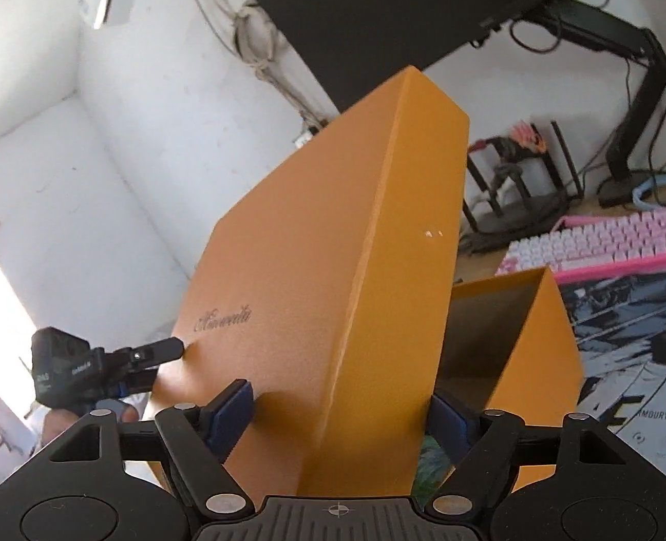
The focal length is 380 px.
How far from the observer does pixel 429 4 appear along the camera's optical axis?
1.326ft

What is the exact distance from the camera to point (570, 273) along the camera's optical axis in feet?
1.346

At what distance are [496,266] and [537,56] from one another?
1.291 ft

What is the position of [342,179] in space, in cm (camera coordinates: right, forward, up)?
(0.4, 15.0, 3.6)

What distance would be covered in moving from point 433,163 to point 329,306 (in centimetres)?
6.8

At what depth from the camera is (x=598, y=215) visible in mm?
525

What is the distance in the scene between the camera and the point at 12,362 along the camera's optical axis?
5.941 ft

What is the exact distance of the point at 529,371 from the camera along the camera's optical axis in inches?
8.20

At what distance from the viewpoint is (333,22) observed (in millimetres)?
504

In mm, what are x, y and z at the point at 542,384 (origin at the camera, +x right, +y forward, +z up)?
(138, 219, -73)

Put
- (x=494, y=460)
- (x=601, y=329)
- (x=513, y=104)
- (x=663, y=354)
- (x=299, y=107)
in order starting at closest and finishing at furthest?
(x=494, y=460) < (x=663, y=354) < (x=601, y=329) < (x=513, y=104) < (x=299, y=107)

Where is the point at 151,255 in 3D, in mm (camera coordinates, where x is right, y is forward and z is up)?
(-1221, 2395, 113)

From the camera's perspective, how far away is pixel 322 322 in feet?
0.394

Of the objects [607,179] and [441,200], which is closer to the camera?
[441,200]

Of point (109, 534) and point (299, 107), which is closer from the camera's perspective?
point (109, 534)

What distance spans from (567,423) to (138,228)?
2.697 m

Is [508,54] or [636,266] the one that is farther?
[508,54]

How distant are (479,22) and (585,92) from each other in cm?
29.2

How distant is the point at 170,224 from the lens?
220.1 centimetres

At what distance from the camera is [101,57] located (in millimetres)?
1620

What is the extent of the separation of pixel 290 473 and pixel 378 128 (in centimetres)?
12.6

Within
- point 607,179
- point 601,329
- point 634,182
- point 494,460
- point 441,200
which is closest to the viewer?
point 494,460

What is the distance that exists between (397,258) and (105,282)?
100.63 inches
